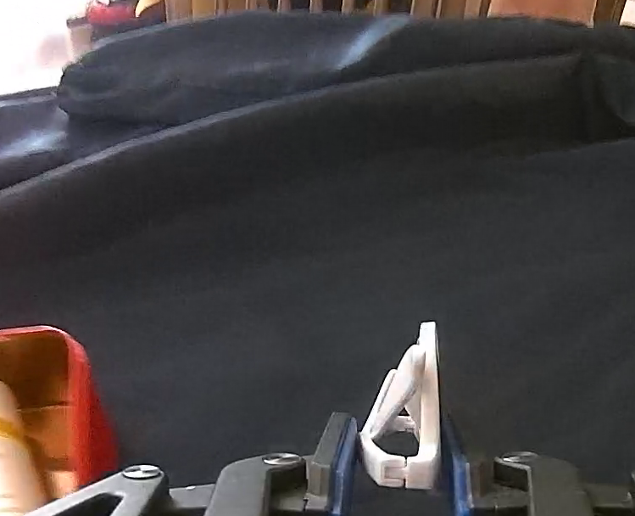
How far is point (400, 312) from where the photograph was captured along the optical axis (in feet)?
1.087

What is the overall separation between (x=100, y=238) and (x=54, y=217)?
0.095ft

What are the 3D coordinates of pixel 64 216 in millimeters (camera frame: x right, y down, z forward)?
(-141, -23, 333)

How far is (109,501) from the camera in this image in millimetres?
89

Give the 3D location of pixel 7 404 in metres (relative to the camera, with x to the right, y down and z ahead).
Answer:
(-0.126, 0.057, 0.230)

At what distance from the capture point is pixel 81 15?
2390 mm

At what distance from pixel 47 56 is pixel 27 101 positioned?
84.16 inches

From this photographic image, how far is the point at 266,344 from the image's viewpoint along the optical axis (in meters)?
0.313

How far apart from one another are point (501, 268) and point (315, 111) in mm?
145

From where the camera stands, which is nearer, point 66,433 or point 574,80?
point 66,433

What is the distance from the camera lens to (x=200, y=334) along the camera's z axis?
0.314 m

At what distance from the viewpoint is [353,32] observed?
0.486 meters

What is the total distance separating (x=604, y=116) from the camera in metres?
0.453

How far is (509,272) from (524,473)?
0.272m

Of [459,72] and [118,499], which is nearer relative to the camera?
[118,499]

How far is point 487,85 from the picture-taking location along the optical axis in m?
0.421

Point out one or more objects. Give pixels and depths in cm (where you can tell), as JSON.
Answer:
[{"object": "box", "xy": [87, 390], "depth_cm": 22.4}, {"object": "folded white sunglasses", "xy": [409, 433]}]

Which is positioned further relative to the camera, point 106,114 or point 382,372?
point 106,114
